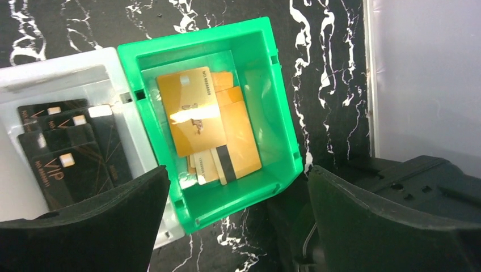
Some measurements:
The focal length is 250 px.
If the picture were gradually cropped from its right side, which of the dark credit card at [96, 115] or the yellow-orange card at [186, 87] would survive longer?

the dark credit card

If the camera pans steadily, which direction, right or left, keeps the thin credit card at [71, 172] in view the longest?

left

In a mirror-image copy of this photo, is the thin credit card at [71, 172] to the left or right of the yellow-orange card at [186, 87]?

right

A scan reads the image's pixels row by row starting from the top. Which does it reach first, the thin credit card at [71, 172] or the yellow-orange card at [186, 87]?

the yellow-orange card

